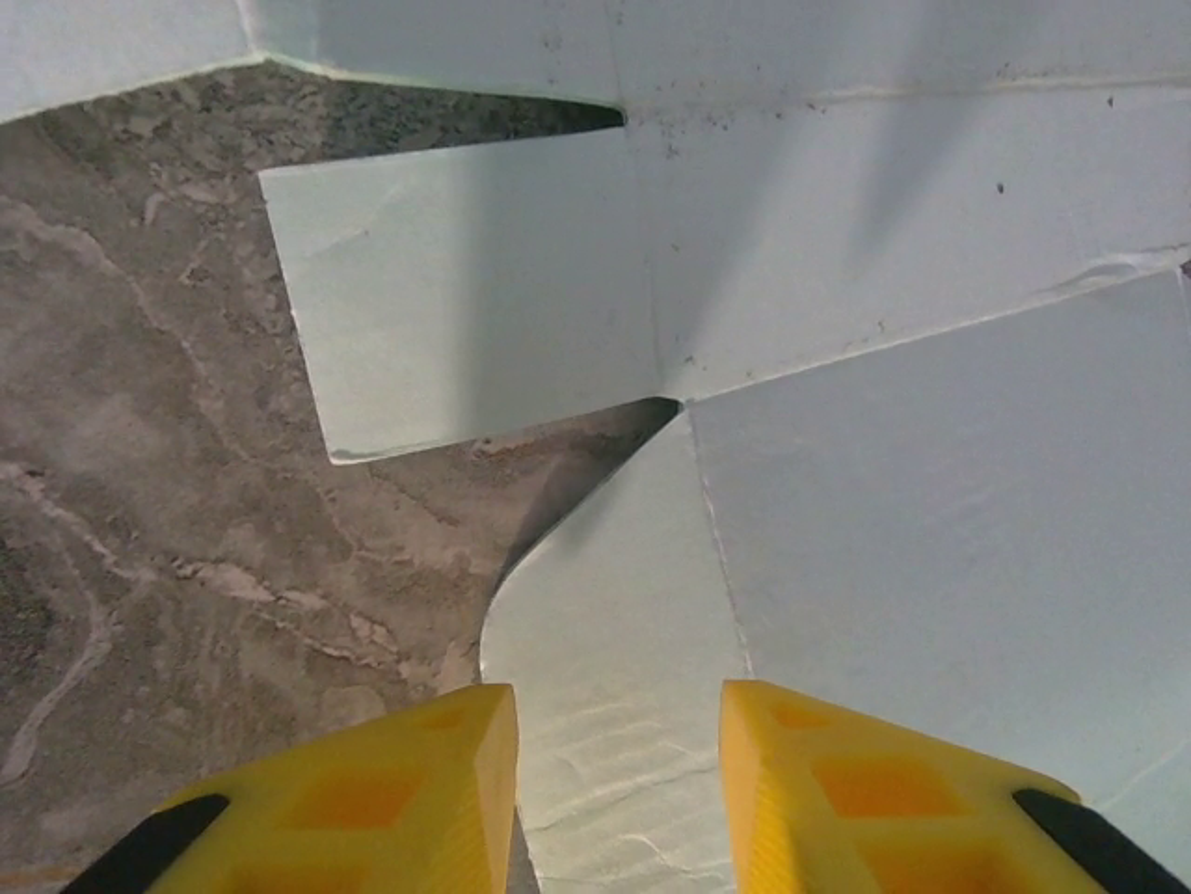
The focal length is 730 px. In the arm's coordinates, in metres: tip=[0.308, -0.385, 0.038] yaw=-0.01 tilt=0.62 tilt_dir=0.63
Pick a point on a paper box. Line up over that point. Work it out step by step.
Paper box: pixel (616, 617)
Where the gripper would land: (556, 675)
Error right in the image ~ 0.010 m
Error up in the image ~ 0.007 m
Image right, in the arm's axes = (cos(yaw), sin(yaw)) = (cos(-0.01), sin(-0.01)) = (1.000, -0.010)
Image up, in the arm's axes = (-sin(yaw), cos(yaw)) = (0.010, 1.000)
Move = error right * image right + error up * image up = 0.010 * (1.000, -0.010) + 0.007 * (0.010, 1.000) = (0.010, 0.007) m
Target = tip + move = (0.308, -0.385) + (0.010, 0.007) = (0.318, -0.378) m
Distance to move = sqrt(0.010**2 + 0.007**2) = 0.012 m
Lined up before moving (within 0.02 m)? 0.012 < 0.02, so yes
